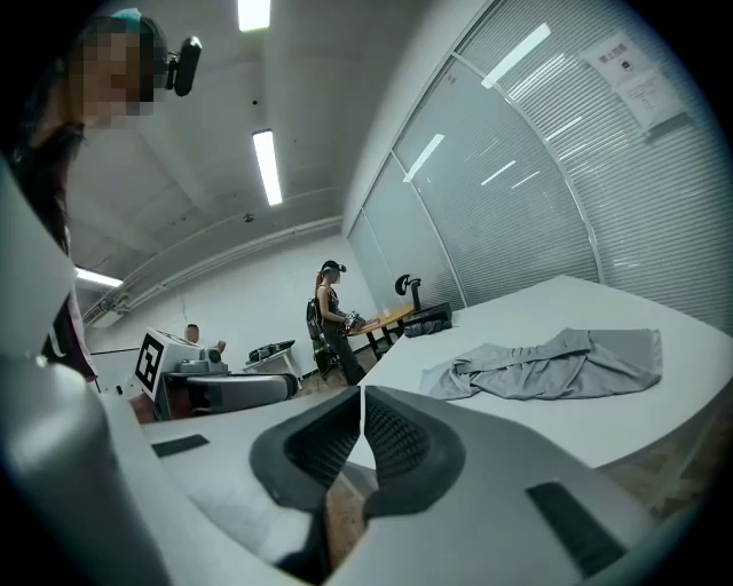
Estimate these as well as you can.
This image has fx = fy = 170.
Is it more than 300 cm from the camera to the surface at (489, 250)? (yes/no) No
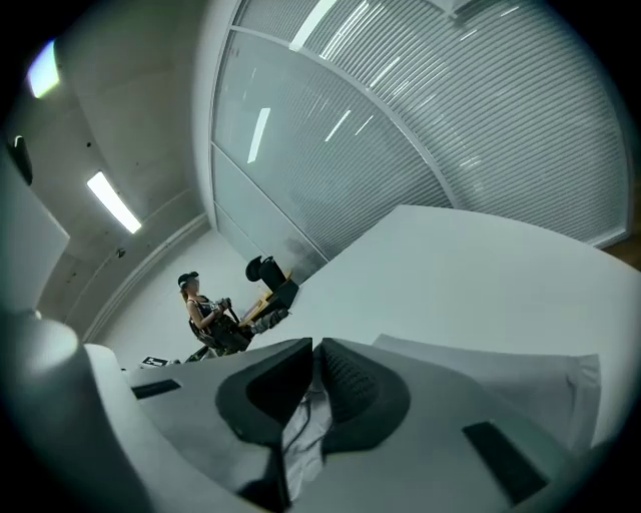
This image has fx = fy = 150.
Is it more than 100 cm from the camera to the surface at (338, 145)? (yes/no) No
